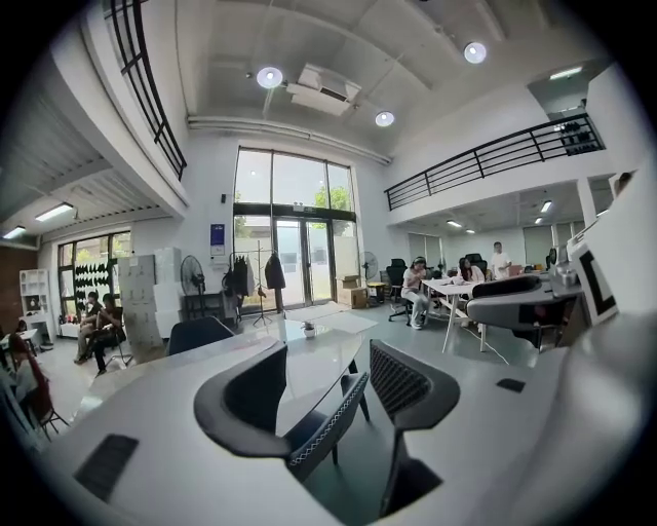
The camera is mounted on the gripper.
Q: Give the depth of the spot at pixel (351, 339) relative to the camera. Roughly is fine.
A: The spot at pixel (351, 339) sits 0.8 metres from the camera.
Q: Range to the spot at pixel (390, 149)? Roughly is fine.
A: The range from the camera to the spot at pixel (390, 149) is 4.8 metres.
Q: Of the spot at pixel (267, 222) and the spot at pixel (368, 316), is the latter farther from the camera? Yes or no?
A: No
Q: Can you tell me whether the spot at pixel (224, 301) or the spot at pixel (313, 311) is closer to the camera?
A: Of the spot at pixel (224, 301) and the spot at pixel (313, 311), the camera is closer to the spot at pixel (224, 301).
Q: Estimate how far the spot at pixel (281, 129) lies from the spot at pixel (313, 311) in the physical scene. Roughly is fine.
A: The distance from the spot at pixel (313, 311) to the spot at pixel (281, 129) is 4.9 metres.
